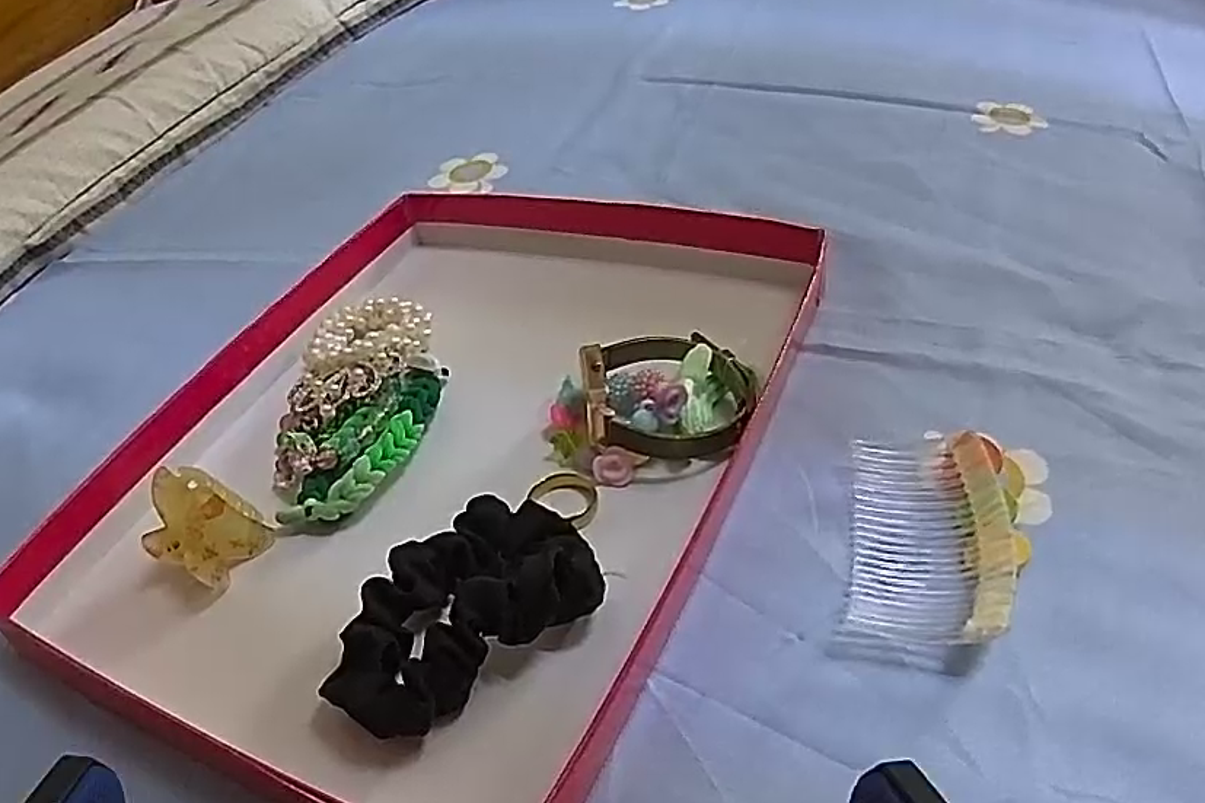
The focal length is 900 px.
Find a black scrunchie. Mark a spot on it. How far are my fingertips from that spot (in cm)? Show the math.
Where the fingertips would meet: at (487, 758), depth ≈ 12.9 cm
Black scrunchie: at (504, 577), depth ≈ 25.4 cm
Forward = object depth - fingertip depth = 25.4 - 12.9 = 12.5 cm
Right of the fingertips ≈ 0.6 cm
Down from the fingertips ≈ -1.8 cm
Straight-line distance = √(forward² + right² + down²) = √(12.5² + 0.6² + (-1.8)²) = 12.6 cm
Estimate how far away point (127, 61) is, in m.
0.709
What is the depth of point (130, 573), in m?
0.312
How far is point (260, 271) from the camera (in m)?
0.466
